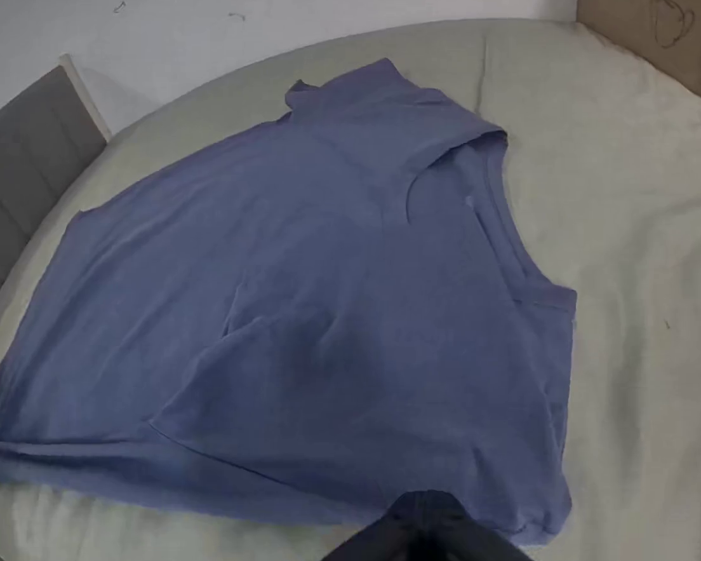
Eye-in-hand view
How far is pixel (x=591, y=348) from where the picture was taken? Answer in a sentence. That's 6.3in.
Pixel (x=552, y=223) and pixel (x=257, y=116): which one is nearer to the camera? Answer in a sentence. Pixel (x=552, y=223) is closer.
Compute the depth of pixel (x=578, y=105) in camera coordinates. Answer in a sentence. Pixel (x=578, y=105) sits about 13.5in away.
